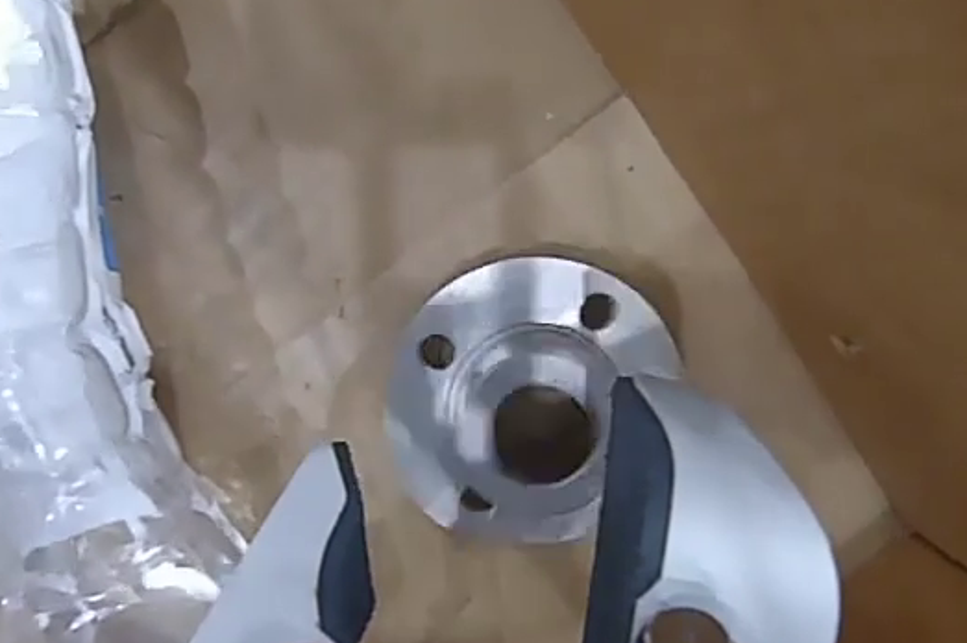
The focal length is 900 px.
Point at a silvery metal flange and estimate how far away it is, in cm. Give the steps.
Pixel: (505, 370)
Endpoints: (442, 526), (592, 266)
Size in pixels = √((592 - 442)² + (526 - 266)²) = 300 px
Actual size ≈ 5.7 cm
Distance = focal length · actual size / size in pixels = 900 · 5.7 / 300 = 17.1 cm
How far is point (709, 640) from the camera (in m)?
0.081
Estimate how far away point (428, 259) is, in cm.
17.0
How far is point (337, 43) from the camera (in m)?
0.157
